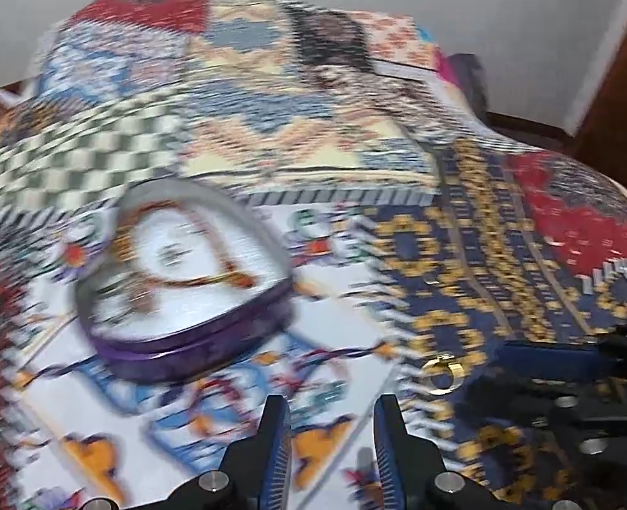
Prompt: How far away from the viewer does the surface at [430, 228] sit?
Response: approximately 10 inches

Prompt: Checking: how far is the surface at [504, 454] from my camera right now?
Response: approximately 6 inches

Prompt: So how far away from us is the surface at [176, 355] in this picture?
Response: approximately 6 inches

Prompt: Which of these is closer to the viewer: the surface at [316, 31] or the surface at [197, 380]?
Response: the surface at [197, 380]

Prompt: Which is more close to camera, the surface at [587, 315] or the surface at [200, 28]?
Response: the surface at [587, 315]

Prompt: Could you tell me how far apart the surface at [504, 454] and the surface at [176, 355] really are?
Response: approximately 6 inches

